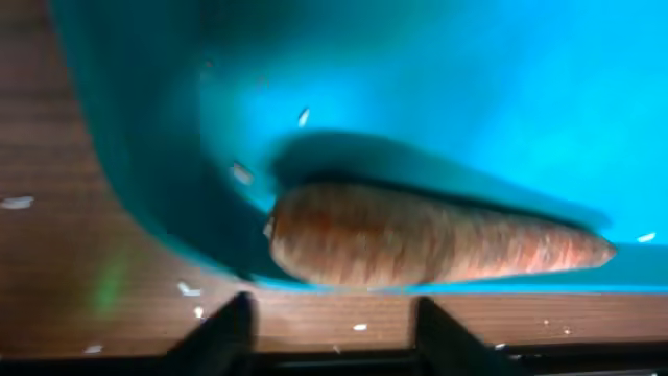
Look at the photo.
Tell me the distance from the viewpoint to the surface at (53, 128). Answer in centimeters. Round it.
8 cm
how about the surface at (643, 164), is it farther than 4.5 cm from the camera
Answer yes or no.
Yes
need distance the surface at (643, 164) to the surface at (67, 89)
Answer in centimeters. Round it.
16 cm
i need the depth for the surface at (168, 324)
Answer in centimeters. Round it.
15 cm
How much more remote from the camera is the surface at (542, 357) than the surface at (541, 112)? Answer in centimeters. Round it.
16 cm
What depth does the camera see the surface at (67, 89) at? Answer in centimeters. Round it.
7 cm
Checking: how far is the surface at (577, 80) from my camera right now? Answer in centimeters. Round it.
8 cm
